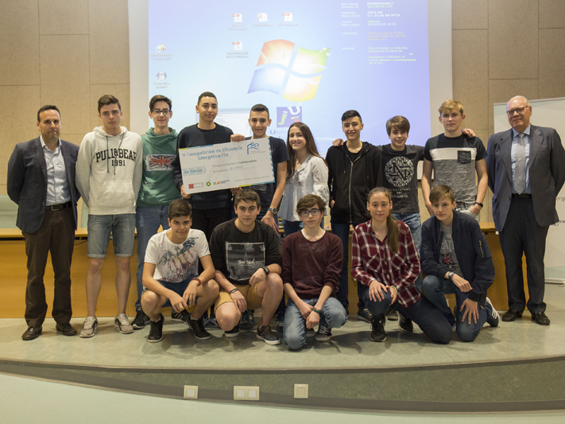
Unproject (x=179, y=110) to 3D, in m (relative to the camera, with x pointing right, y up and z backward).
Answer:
(-1.22, 1.21, -4.77)

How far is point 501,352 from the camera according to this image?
2.28m

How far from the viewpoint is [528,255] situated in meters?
2.94

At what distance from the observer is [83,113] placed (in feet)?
16.5

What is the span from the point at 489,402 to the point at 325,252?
3.89 ft

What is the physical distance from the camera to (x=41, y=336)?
2.75 meters

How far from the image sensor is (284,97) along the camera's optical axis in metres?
4.74

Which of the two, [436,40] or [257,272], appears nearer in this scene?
[257,272]

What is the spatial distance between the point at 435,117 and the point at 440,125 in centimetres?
13

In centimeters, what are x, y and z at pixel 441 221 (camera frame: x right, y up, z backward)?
(109, -7, -273)

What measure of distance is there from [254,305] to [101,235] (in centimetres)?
119

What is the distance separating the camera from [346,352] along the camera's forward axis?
7.69 ft

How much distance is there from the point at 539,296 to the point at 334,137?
8.79 feet

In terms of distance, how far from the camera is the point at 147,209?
9.80 ft

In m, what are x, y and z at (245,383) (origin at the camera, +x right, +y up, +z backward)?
(-0.18, -0.86, -2.00)

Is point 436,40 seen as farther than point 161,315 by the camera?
Yes

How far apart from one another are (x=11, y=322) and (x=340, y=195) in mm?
2711

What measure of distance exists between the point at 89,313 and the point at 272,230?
4.71ft

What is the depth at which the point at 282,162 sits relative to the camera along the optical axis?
3.00 m

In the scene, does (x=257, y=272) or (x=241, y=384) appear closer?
(x=241, y=384)

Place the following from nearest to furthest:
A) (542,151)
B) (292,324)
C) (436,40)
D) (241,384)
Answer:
1. (241,384)
2. (292,324)
3. (542,151)
4. (436,40)

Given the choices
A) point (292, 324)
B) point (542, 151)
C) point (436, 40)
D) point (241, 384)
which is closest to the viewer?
point (241, 384)

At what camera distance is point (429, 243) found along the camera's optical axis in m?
2.75
